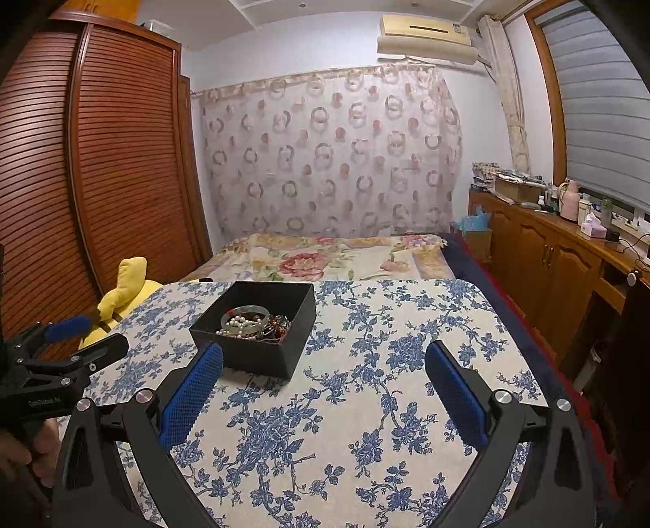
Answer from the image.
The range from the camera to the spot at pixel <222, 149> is 197.7 centimetres.
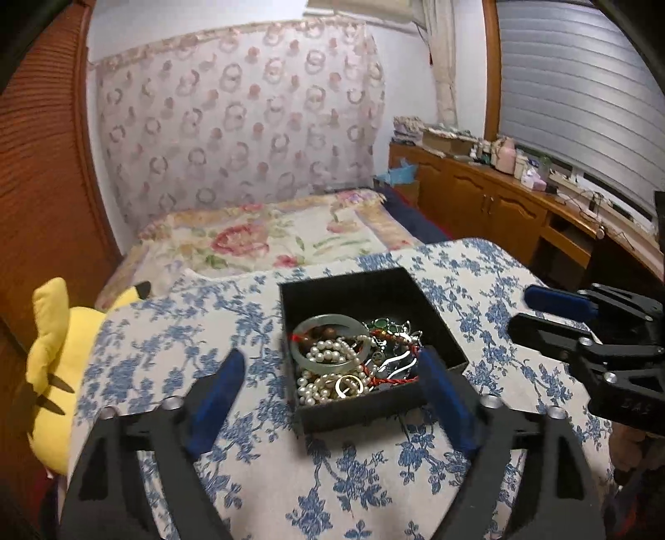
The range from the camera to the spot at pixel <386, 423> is 18.4 centimetres.
